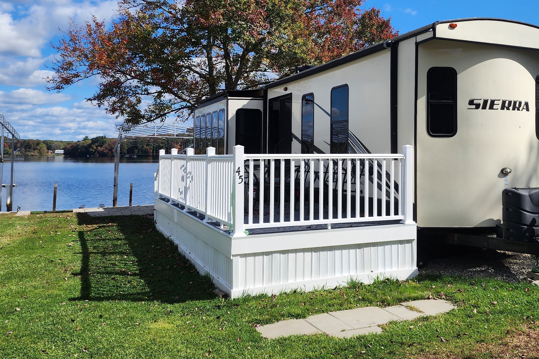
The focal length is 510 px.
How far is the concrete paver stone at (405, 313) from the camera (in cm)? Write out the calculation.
Opposite edges: (383, 309), (422, 314)
True size ≈ 39.4 cm
Size in the image = sqrt((422 - 383)^2 + (314 - 309)^2) = 39 px
Depth = focal length * true size / size in the image = 510 * 39.4 / 39 = 515.2 cm
